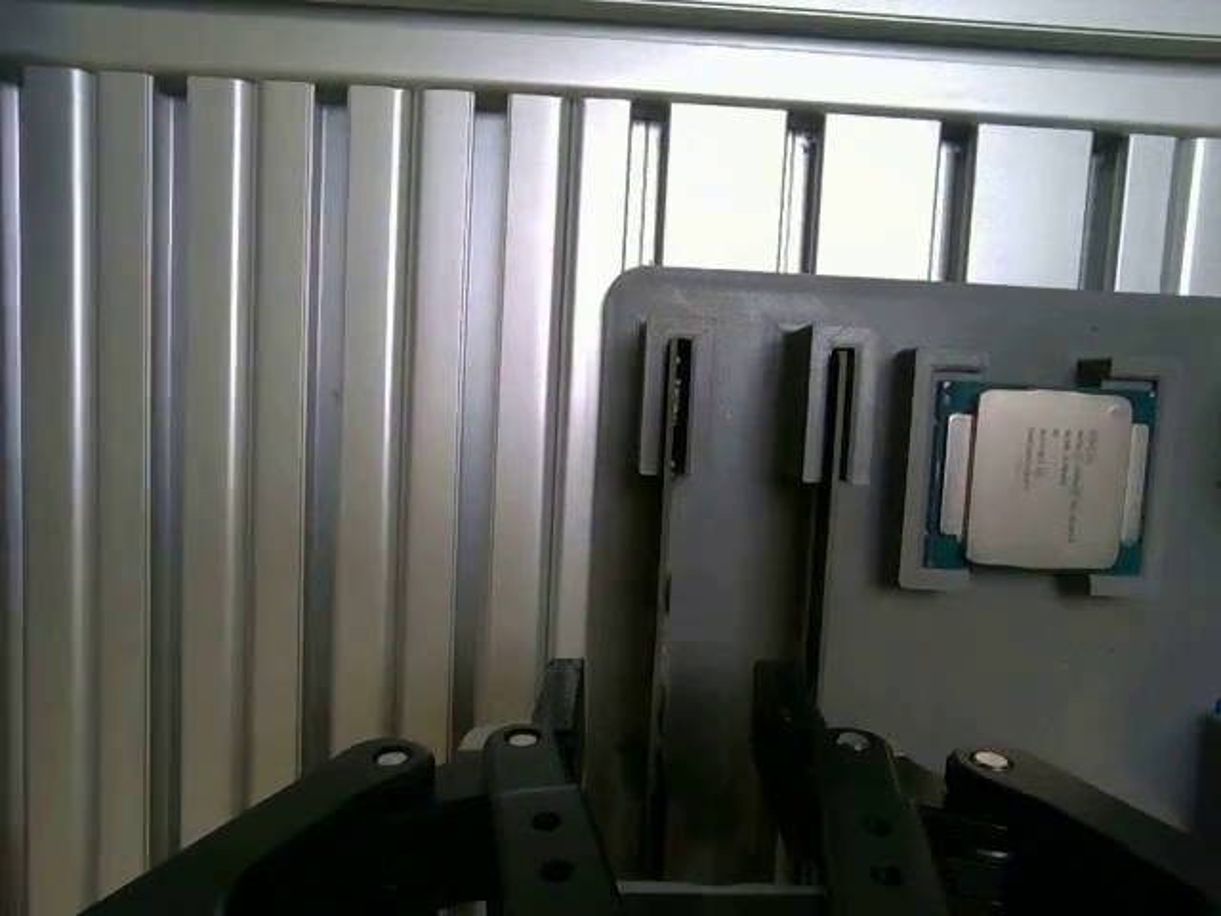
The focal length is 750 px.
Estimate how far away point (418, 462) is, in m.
0.193
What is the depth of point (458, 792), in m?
0.097
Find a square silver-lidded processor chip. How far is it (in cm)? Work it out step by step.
Position in the image: (1050, 462)
Endpoints: (1042, 567), (1056, 392)
Apparent size = √((1056 - 1042)² + (567 - 392)²) = 176 px
True size ≈ 4.1 cm
Depth = focal length × true size / apparent size = 750 × 4.1 / 176 = 17.5 cm
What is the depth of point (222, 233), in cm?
18.9
